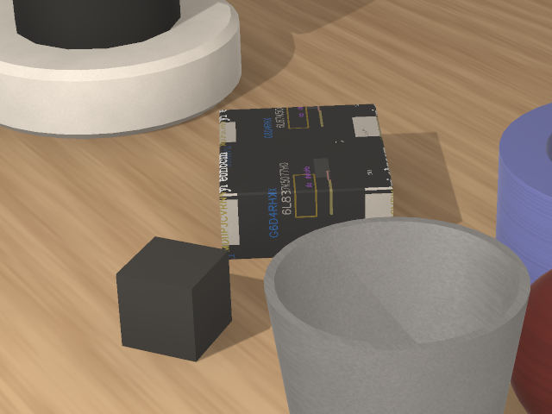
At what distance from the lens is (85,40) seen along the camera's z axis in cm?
76.0

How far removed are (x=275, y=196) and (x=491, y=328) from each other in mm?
206

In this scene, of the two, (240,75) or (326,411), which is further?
(240,75)

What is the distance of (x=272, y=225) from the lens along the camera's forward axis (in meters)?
0.64

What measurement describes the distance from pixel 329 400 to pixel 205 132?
0.32m

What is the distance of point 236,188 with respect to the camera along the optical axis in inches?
25.07

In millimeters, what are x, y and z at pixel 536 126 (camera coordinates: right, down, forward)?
(104, -32, 637)

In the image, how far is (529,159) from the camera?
0.61 m

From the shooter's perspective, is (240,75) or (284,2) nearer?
(240,75)

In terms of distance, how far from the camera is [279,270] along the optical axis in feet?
1.56

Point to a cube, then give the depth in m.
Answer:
(174, 298), 0.571 m

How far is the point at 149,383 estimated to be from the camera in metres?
0.57

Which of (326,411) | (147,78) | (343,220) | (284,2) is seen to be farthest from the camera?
(284,2)

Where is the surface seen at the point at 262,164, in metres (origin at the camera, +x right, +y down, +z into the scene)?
(-0.005, -0.018, 0.656)

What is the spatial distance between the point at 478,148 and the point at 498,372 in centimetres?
29.0

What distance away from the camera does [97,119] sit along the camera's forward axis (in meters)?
0.75

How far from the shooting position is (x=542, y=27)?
86.5cm

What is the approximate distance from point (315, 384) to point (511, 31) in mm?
450
